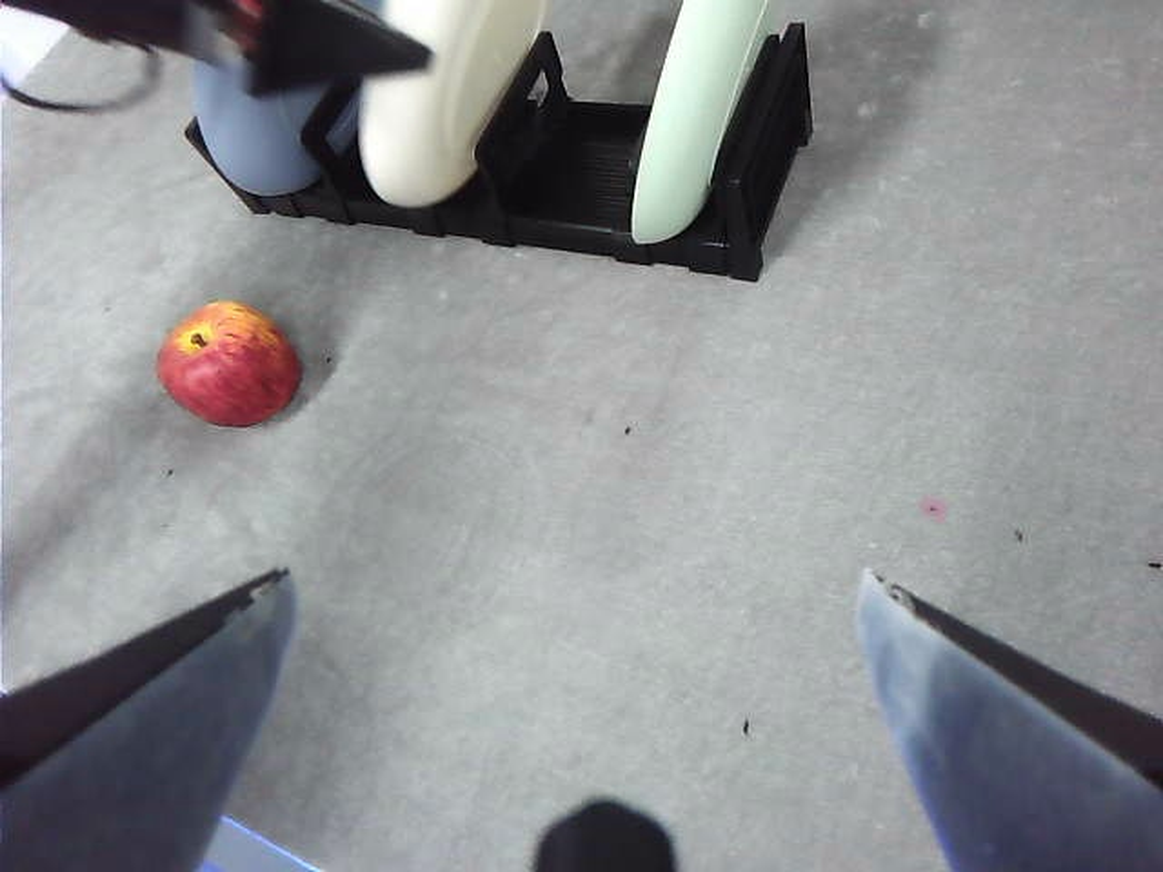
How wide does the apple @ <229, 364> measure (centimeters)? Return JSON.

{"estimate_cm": 7.6}

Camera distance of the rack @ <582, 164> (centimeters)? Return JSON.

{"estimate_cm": 54.4}

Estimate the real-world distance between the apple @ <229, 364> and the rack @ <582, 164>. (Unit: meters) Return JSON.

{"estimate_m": 0.255}

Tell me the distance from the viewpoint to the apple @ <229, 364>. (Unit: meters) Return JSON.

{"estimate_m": 0.474}

